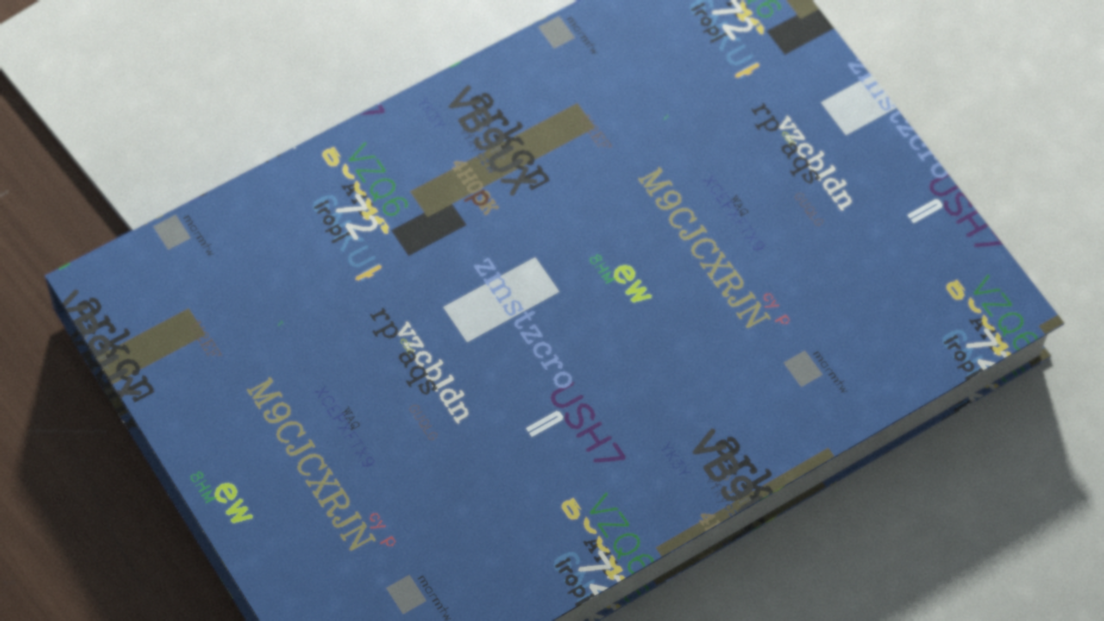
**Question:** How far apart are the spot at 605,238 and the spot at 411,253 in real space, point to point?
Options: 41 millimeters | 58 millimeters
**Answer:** 41 millimeters

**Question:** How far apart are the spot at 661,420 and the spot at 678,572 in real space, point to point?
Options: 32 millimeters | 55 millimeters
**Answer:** 32 millimeters

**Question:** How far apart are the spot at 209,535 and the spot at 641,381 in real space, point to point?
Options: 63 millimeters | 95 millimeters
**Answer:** 95 millimeters

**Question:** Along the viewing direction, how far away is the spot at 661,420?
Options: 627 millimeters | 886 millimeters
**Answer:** 627 millimeters

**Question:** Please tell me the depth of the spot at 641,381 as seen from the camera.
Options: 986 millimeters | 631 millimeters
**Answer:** 631 millimeters

